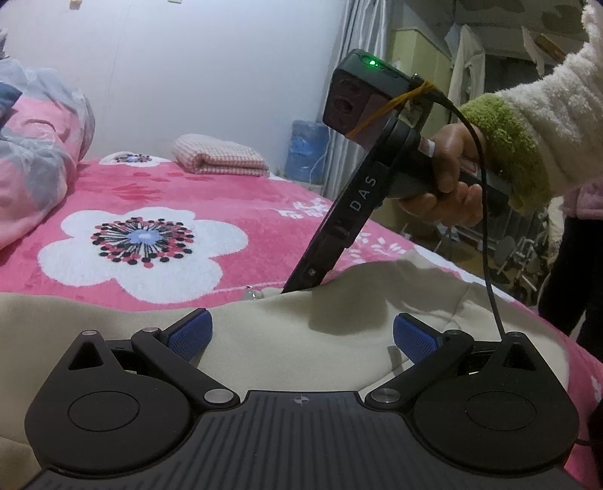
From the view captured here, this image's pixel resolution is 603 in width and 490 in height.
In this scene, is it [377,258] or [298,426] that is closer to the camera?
[298,426]

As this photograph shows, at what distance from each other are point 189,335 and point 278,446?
7.9 centimetres

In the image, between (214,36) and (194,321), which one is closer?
(194,321)

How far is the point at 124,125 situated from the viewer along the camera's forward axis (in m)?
1.186

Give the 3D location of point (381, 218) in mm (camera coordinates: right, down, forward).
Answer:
(600, -232, 2089)

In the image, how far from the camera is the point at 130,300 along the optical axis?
19.0 centimetres

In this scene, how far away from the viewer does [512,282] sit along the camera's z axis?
1494 millimetres

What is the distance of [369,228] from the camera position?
0.475m

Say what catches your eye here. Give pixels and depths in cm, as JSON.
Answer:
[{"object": "folded checked cloth", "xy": [219, 160], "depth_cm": 68.5}, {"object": "pink blanket", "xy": [234, 203], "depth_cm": 46.3}, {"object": "cream garment", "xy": [286, 339], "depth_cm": 15.0}, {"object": "green cuff", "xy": [501, 147], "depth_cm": 19.3}]

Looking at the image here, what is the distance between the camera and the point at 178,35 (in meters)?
1.108

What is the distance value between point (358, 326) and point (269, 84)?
173.2cm

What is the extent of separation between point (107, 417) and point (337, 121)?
0.785ft

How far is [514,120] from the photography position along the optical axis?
18.2 cm

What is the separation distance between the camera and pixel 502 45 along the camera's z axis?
170.9 centimetres

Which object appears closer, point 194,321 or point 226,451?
point 226,451

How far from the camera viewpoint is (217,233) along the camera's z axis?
1.128 feet

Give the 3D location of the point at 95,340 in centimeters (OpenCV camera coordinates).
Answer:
(-7.1, 3.1, 7.4)

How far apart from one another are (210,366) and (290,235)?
0.266 m
